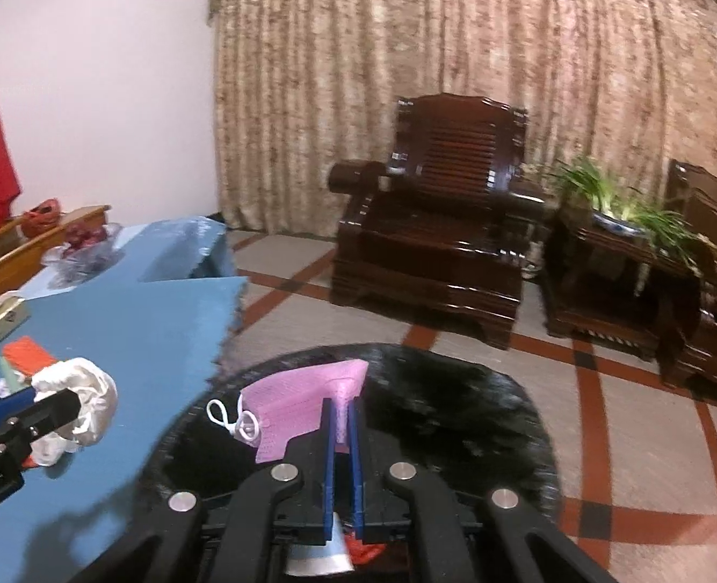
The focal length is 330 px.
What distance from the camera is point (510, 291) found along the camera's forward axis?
3.744 feet

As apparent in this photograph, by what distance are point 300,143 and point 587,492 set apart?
2436 mm

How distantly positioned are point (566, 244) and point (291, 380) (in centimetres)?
160.9

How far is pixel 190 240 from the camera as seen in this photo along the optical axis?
970 millimetres

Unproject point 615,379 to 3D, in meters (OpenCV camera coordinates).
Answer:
(1.072, 0.326, 1.024)

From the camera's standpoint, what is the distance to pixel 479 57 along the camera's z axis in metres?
1.425

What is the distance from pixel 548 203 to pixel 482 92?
0.710m

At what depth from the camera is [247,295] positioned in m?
1.609

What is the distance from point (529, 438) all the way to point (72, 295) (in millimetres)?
891

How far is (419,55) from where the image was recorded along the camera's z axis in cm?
154.2

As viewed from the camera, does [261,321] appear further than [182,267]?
Yes

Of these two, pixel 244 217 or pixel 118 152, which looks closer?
pixel 118 152

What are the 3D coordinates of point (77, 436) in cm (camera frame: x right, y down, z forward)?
(-15.6, 7.7, 12.0)

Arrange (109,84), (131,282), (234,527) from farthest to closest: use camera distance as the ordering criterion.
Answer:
(109,84) → (131,282) → (234,527)

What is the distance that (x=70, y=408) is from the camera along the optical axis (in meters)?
0.115

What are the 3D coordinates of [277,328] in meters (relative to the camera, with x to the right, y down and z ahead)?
(-0.335, 0.152, 1.341)

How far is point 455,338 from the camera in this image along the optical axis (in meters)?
1.286

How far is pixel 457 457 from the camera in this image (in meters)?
0.285

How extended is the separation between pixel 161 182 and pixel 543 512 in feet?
8.432

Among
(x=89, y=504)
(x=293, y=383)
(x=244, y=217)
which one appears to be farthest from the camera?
(x=244, y=217)

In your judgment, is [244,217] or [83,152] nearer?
[83,152]

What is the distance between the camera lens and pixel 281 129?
2.140 metres

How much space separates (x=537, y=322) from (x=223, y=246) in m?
1.397
